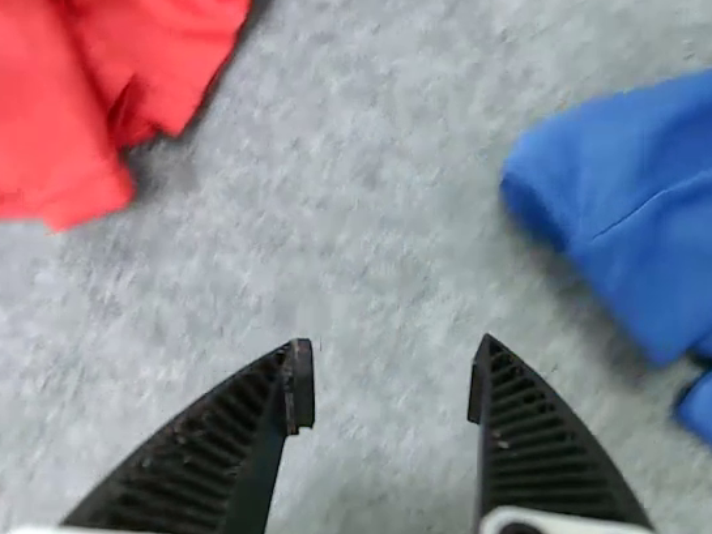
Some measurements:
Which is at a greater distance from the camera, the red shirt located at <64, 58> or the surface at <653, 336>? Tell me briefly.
My answer is the surface at <653, 336>.
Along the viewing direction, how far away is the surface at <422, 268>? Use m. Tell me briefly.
Its depth is about 0.254 m.
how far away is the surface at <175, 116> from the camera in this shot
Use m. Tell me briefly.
Close to 0.227 m.
